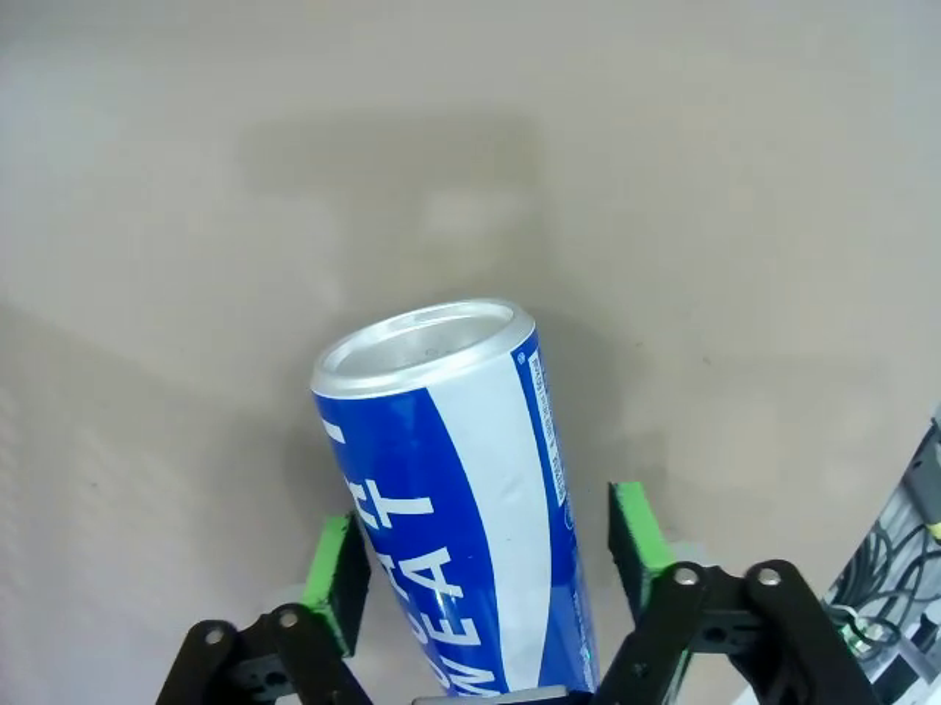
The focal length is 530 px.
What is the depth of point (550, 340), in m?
0.14
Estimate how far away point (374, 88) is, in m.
0.12
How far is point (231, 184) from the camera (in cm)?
11.8
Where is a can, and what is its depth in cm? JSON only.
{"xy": [433, 397], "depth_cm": 9.3}
